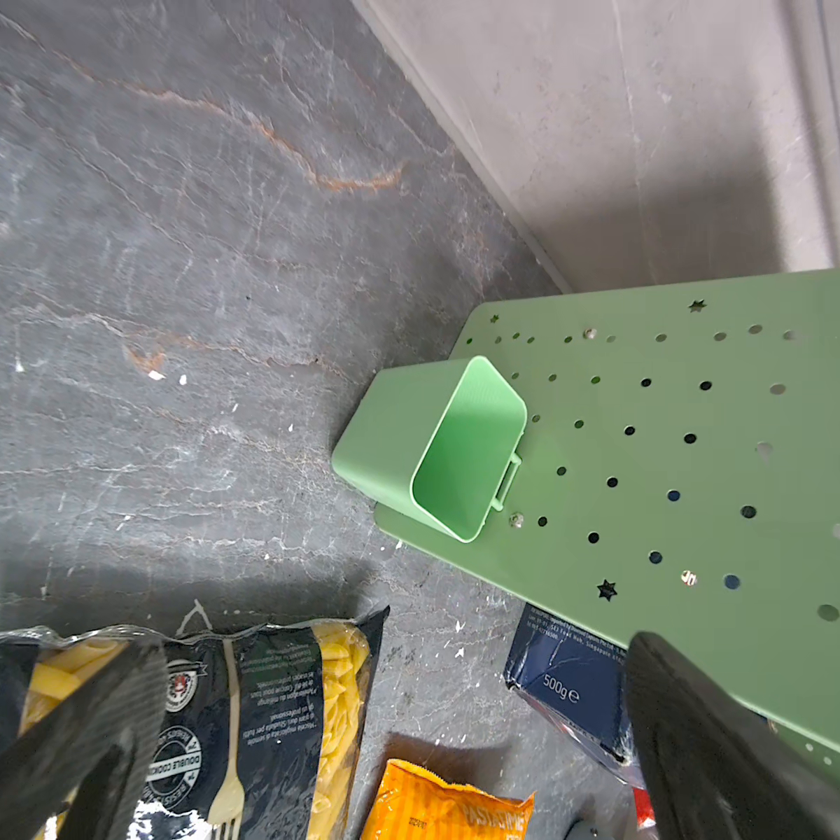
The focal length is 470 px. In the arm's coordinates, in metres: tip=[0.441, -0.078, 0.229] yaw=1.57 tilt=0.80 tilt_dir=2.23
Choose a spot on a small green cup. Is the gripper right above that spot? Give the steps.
Small green cup: at (460, 450)
Going straight down, the gripper lands at: (145, 494)
Gap right in the image ≈ 0.176 m
Gap up in the image ≈ 0.017 m
Image right, in the arm's axes = (cos(yaw), sin(yaw)) = (cos(1.57), sin(1.57)) = (0.001, 1.000)
Image up, in the arm's axes = (-sin(yaw), cos(yaw)) = (-1.000, 0.001)
Move = gap right × image right + gap up × image up = 0.176 × (0.001, 1.000) + 0.017 × (-1.000, 0.001) = (-0.017, 0.176) m
New position = tip + move = (0.441, -0.078) + (-0.017, 0.176) = (0.424, 0.098) m
Length of the move = √((-0.017)² + 0.176²) = 0.177 m
Lined up (within 0.02 m)? 0.177 ≥ 0.02, so no
